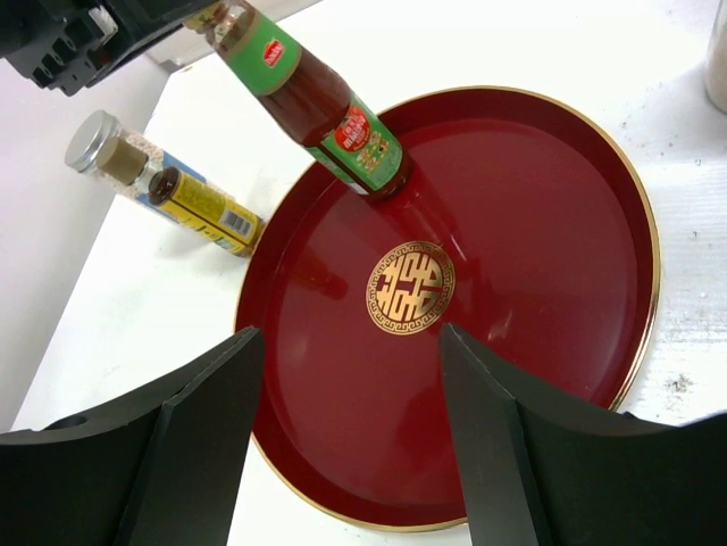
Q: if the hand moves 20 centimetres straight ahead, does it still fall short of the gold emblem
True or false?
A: False.
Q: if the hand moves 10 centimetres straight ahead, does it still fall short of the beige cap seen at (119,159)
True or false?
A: True.
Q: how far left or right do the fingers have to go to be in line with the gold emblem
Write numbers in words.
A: Right: four centimetres.
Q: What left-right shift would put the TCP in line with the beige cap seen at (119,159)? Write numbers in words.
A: Left: seventeen centimetres.
